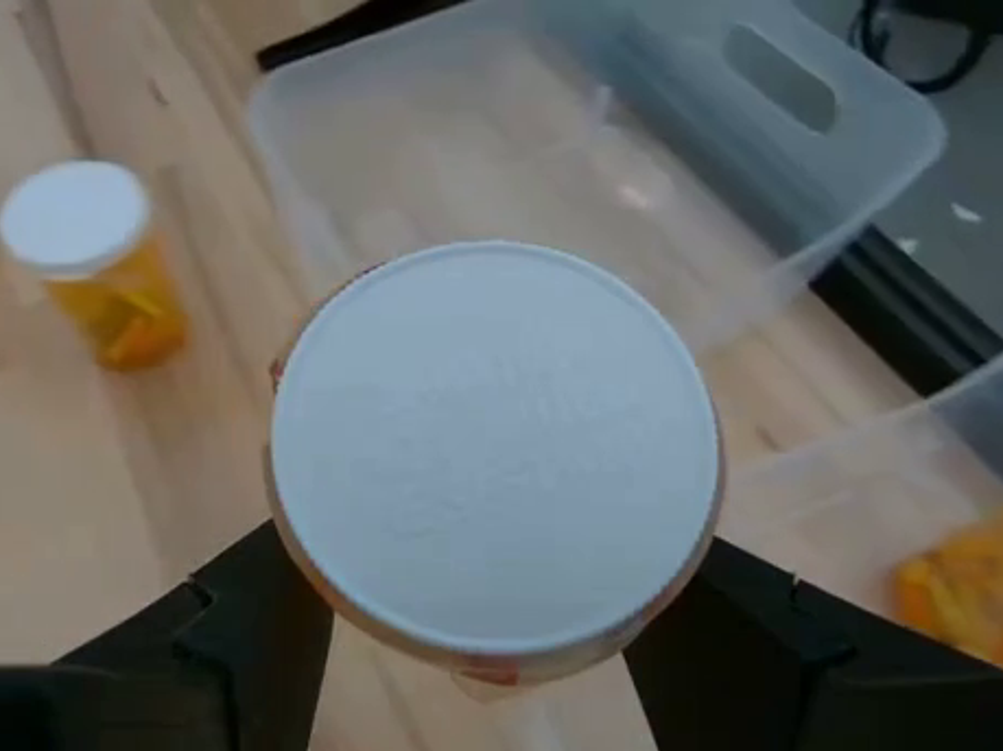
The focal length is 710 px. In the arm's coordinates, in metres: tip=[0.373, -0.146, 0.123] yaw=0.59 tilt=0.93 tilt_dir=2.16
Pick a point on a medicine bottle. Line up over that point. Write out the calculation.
Medicine bottle: pixel (494, 446)
Where the gripper would land: (479, 518)
Error right in the image: about -0.002 m
Error up in the image: about -0.011 m (measured in the arm's xy plane; from this camera angle, the point appears above the landing spot)
Image right, in the arm's axes = (cos(yaw), sin(yaw)) = (cos(0.59), sin(0.59)) = (0.831, 0.556)
Image up, in the arm's axes = (-sin(yaw), cos(yaw)) = (-0.556, 0.831)
Move = error right * image right + error up * image up = -0.002 * (0.831, 0.556) + (-0.011) * (-0.556, 0.831) = (0.004, -0.010) m
Target = tip + move = (0.373, -0.146) + (0.004, -0.010) = (0.377, -0.156) m
Length of the move = sqrt(0.004^2 + (-0.010)^2) = 0.011 m
Lined up before moving (within 0.02 m)? 0.011 < 0.02, so yes
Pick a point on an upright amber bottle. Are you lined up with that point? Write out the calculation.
Upright amber bottle: pixel (92, 260)
Where the gripper would land: (479, 518)
Error right in the image: about -0.107 m
Error up in the image: about 0.108 m
Image right, in the arm's axes = (cos(yaw), sin(yaw)) = (cos(0.59), sin(0.59)) = (0.831, 0.556)
Image up, in the arm's axes = (-sin(yaw), cos(yaw)) = (-0.556, 0.831)
Move = error right * image right + error up * image up = -0.107 * (0.831, 0.556) + 0.108 * (-0.556, 0.831) = (-0.149, 0.030) m
Target = tip + move = (0.373, -0.146) + (-0.149, 0.030) = (0.224, -0.116) m
Length of the move = sqrt((-0.149)^2 + 0.030^2) = 0.152 m
Lined up (within 0.02 m)? 0.152 >= 0.02, so no
